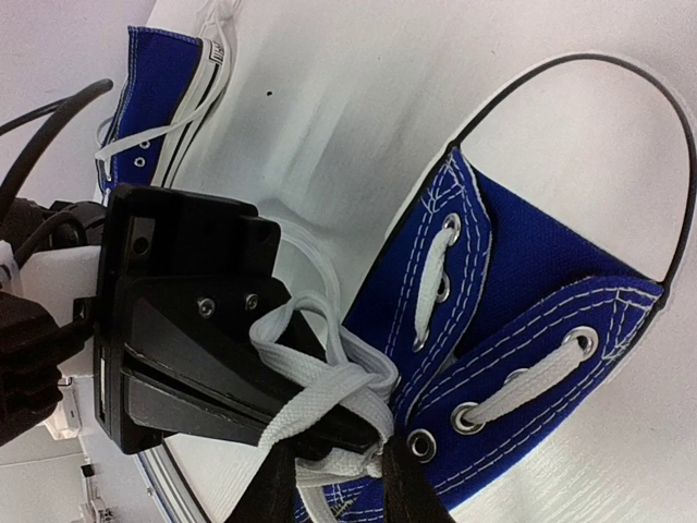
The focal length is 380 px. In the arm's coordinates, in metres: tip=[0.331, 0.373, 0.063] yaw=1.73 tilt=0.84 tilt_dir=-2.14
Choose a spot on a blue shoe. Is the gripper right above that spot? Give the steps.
Blue shoe: at (178, 71)
Where the gripper would land: (446, 394)
Gap right in the picture ≈ -0.171 m
Gap up in the picture ≈ 0.196 m
Picture right, in the arm's axes = (cos(yaw), sin(yaw)) = (cos(1.73), sin(1.73)) = (-0.159, 0.987)
Picture up, in the arm's axes = (-sin(yaw), cos(yaw)) = (-0.987, -0.159)
Move = gap right × picture right + gap up × picture up = -0.171 × (-0.159, 0.987) + 0.196 × (-0.987, -0.159) = (-0.166, -0.200) m
New position = tip + move = (0.331, 0.373) + (-0.166, -0.200) = (0.165, 0.173) m
Distance to move = √((-0.166)² + (-0.200)²) = 0.260 m
Lined up (within 0.02 m)? 0.260 ≥ 0.02, so no
